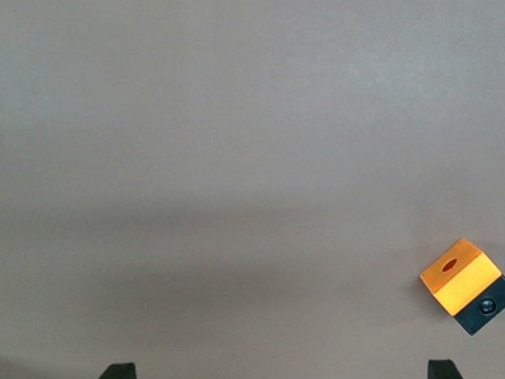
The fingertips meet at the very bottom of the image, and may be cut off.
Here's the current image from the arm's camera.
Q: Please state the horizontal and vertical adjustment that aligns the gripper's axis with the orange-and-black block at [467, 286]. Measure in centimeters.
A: 17.9cm right, then 8.9cm down
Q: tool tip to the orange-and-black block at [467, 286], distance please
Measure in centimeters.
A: 41.4cm
